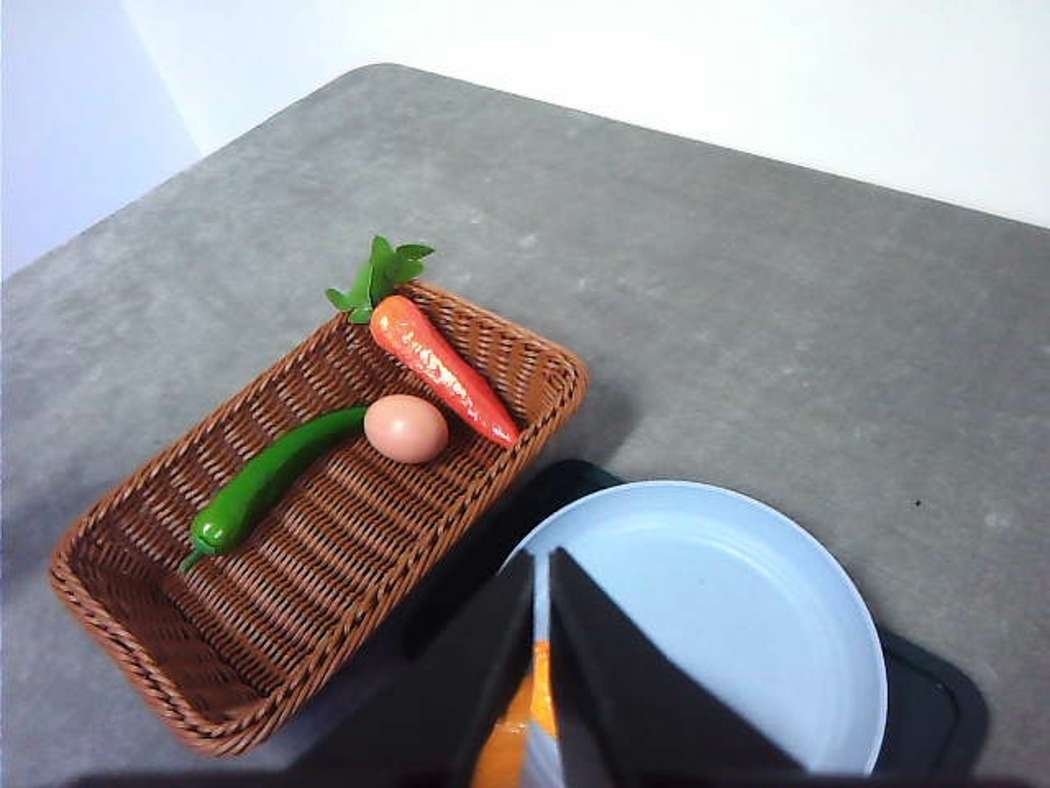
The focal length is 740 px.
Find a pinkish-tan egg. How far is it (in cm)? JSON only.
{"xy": [406, 426], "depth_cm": 46.7}
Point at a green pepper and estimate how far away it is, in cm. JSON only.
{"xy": [269, 476], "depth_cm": 47.0}
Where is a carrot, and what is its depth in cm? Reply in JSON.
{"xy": [443, 368], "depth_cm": 49.6}
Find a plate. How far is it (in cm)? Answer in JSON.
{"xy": [704, 609], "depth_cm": 40.3}
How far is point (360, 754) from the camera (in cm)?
6.7
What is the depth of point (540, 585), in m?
0.41
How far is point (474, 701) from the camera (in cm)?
7.5
